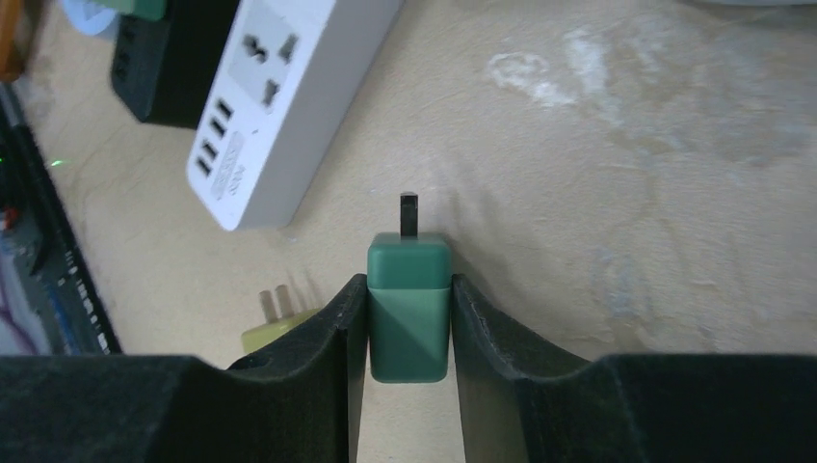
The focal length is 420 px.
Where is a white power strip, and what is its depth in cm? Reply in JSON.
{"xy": [302, 47], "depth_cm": 15.4}
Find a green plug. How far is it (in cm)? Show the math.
Location: (409, 256)
Opposite edges: (409, 193), (409, 382)
Size in pixels = 382 - 193 = 189 px
Actual size ≈ 6.3 cm
Distance from the camera = focal length · actual size / size in pixels = 420 · 6.3 / 189 = 14.0 cm
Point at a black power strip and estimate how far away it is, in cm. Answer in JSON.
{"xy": [169, 48], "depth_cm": 20.6}
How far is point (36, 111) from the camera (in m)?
0.392
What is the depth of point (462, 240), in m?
0.163
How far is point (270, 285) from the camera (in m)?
0.230
